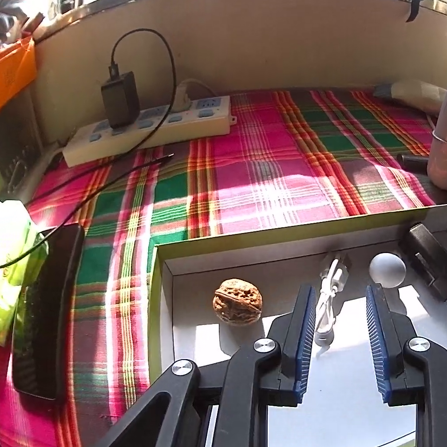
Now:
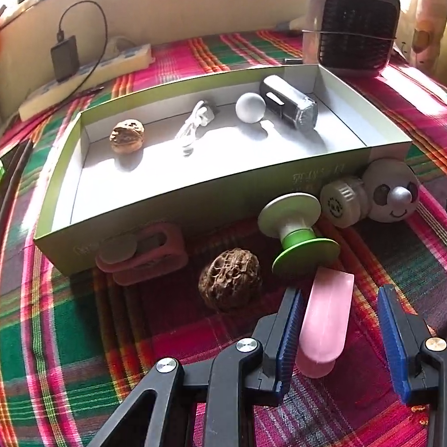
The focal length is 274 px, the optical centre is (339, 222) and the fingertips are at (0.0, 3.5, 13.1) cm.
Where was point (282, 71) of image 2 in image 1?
[425, 214]
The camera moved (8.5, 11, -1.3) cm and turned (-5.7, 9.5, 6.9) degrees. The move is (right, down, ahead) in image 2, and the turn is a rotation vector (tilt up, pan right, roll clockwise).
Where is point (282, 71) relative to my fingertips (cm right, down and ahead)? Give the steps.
In image 1: (425, 214)
Lens distortion: too large to triangulate
Depth ~ 23.1 cm
Right of the camera ~ -5.5 cm
Down from the camera ~ -14.5 cm
From the fingertips = (right, down, depth) - fingertips = (-5.5, -14.5, 23.1) - (0.0, 3.5, 13.1) = (-5.5, -18.0, 10.0) cm
Would closing now pinch that exact spot? no
